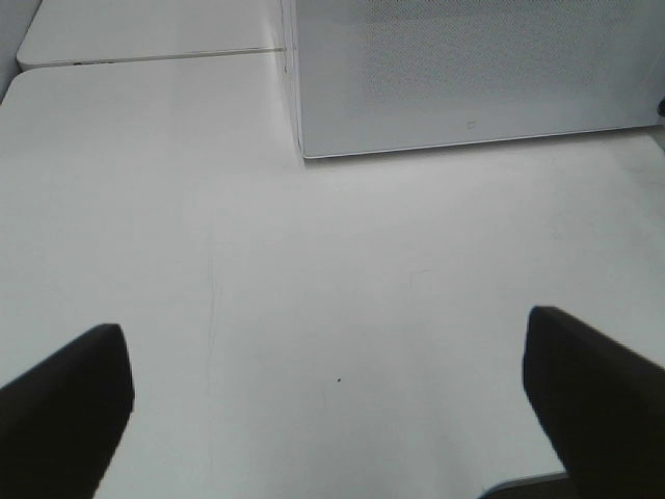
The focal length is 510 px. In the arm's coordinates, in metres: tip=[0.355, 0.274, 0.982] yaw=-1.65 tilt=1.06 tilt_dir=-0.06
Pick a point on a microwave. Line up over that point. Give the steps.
Microwave: at (468, 62)
Where the gripper would land: below the image
Error right in the image ≈ 0.125 m
Error up in the image ≈ 0.364 m
Image right, in the arm's axes = (cos(yaw), sin(yaw)) = (cos(-1.65), sin(-1.65)) = (-0.079, -0.997)
Image up, in the arm's axes = (-sin(yaw), cos(yaw)) = (0.997, -0.079)
Move = error right × image right + error up × image up = 0.125 × (-0.079, -0.997) + 0.364 × (0.997, -0.079) = (0.353, -0.153) m
Target = tip + move = (0.355, 0.274) + (0.353, -0.153) = (0.708, 0.121) m
Distance to move = √(0.353² + (-0.153)²) = 0.385 m
Lined up before moving (within 0.02 m)? 0.385 ≥ 0.02, so no
